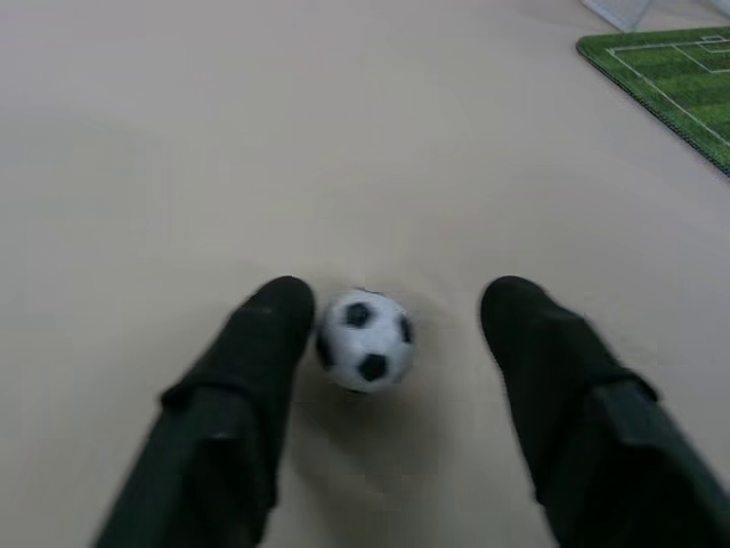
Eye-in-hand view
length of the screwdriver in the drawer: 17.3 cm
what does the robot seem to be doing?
picking up or releasing a ball
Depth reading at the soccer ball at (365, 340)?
approx. 0.091 meters
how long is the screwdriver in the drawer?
the screwdriver in the drawer is 17.3 cm long.
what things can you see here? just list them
small soccer ball, green soccer field mat, black gripper fingers, pale tabletop
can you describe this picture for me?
two black gripper fingers are open around a small black and white ball on a pale surface, with part of a green mat printed like a soccer field in the top right corner.
